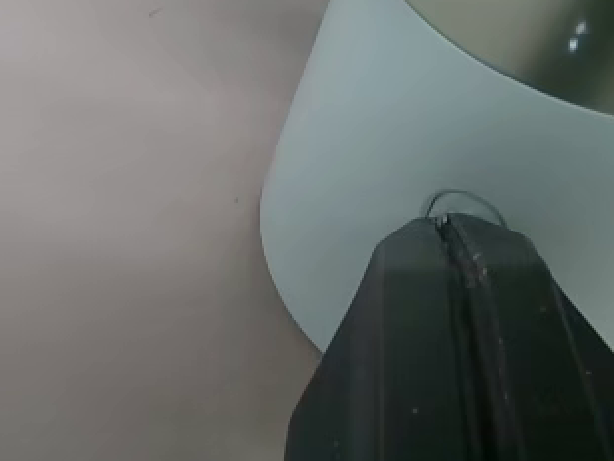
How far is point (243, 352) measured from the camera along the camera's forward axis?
0.411ft

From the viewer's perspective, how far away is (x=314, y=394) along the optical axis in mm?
68

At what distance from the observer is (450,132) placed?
9.7cm

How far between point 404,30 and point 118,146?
0.072 m

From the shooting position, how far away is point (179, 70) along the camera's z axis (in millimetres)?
166

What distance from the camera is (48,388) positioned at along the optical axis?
4.68 inches

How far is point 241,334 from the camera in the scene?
12.7 cm

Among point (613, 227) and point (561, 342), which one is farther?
point (613, 227)

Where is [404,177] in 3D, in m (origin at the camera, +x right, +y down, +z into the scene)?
(0.013, -0.007, 0.104)

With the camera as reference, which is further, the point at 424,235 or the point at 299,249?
the point at 299,249

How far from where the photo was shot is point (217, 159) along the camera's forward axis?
15.1cm

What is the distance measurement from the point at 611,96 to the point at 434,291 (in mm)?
36

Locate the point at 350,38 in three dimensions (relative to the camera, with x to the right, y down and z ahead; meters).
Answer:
(0.006, -0.027, 0.108)

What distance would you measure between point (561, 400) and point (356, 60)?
6.0 centimetres

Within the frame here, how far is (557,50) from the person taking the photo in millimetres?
86

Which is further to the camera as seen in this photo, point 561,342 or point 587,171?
point 587,171

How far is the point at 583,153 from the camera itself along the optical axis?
0.305 ft

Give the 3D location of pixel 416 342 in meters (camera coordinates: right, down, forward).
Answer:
(0.009, 0.009, 0.066)

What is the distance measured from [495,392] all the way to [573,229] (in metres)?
0.045

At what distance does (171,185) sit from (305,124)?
0.121ft
